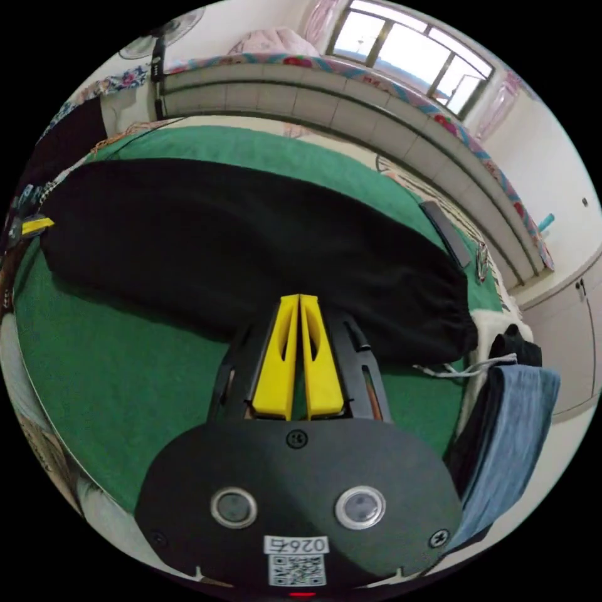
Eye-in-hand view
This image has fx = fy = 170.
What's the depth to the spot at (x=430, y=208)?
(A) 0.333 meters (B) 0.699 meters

(A)

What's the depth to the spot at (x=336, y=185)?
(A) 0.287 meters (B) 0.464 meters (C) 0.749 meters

(A)

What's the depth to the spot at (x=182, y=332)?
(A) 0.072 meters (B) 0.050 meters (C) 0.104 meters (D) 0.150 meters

(D)

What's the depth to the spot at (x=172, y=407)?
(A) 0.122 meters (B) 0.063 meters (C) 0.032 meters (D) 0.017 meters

(A)

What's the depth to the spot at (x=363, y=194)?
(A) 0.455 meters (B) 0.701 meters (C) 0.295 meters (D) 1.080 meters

(C)

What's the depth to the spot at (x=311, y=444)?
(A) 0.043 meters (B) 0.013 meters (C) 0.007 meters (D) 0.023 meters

(A)

